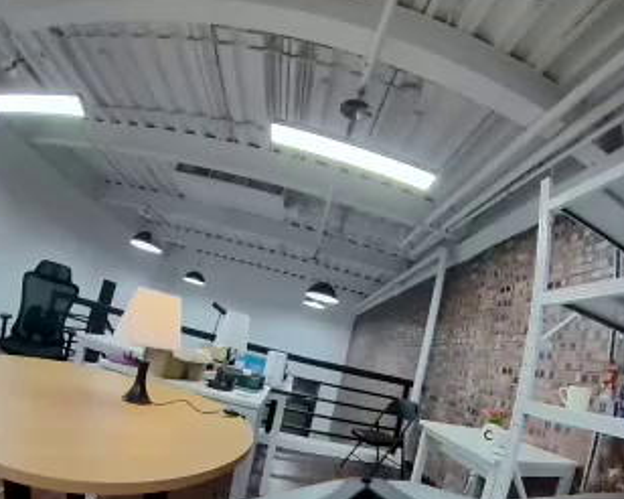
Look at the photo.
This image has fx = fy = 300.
[request] Between the lamp at x=150, y=323 and the spot at pixel x=436, y=262, what's the distance?
[reply] 3.4 m.
[request] what is distance of the lamp at x=150, y=323 to the camera
[reply] 0.9 m.
[request] Next, the distance between the spot at pixel x=454, y=370 and the spot at pixel x=481, y=402.
[reply] 0.5 m.
[request] I need the actual distance from the spot at pixel x=410, y=193 to the spot at pixel x=319, y=441, not the on-screen one.
[reply] 2.9 m.
[request] Given the spot at pixel x=436, y=262 and the spot at pixel x=481, y=402, return the one closer to the camera.
[reply] The spot at pixel x=481, y=402.
[request] Between the spot at pixel x=357, y=228 and the spot at pixel x=454, y=143, how far is it?
[reply] 1.9 m.
